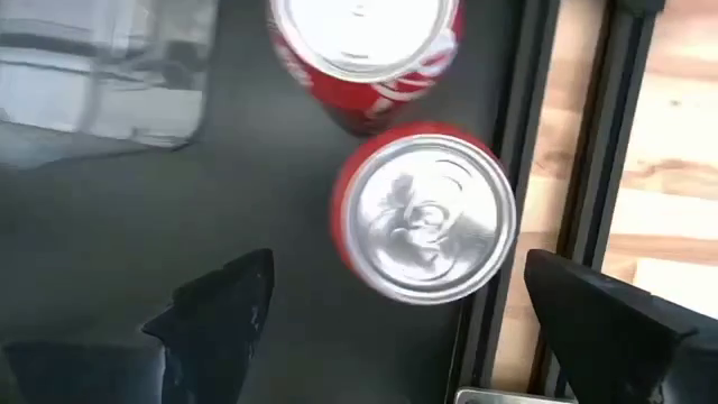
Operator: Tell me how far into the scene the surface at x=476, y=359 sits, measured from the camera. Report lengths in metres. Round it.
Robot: 0.24m.
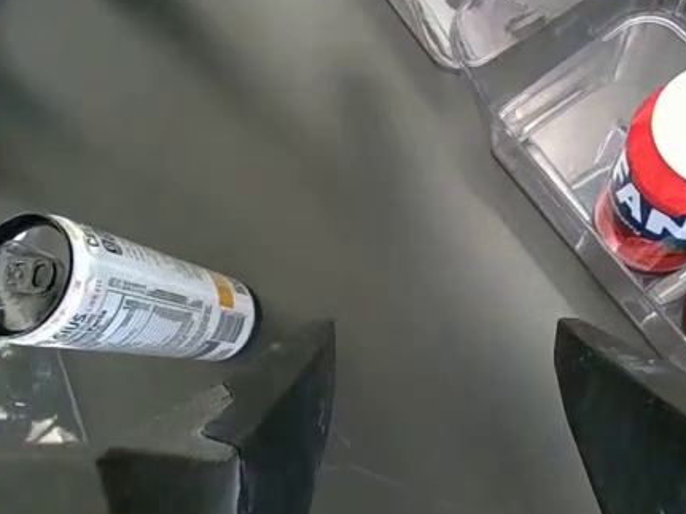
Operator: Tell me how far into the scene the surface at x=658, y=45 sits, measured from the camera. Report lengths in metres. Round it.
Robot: 0.32m.
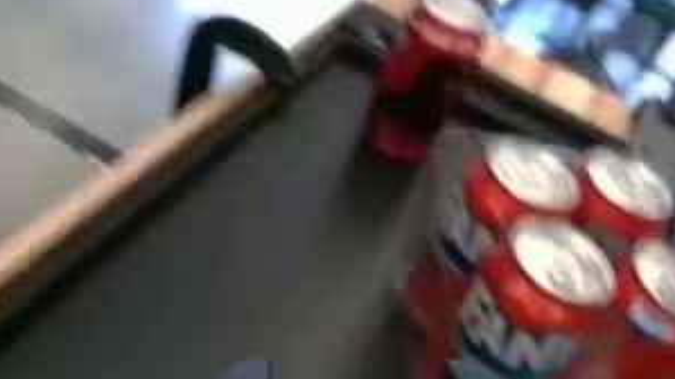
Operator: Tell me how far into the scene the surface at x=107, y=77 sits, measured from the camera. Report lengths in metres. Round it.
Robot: 1.99m.
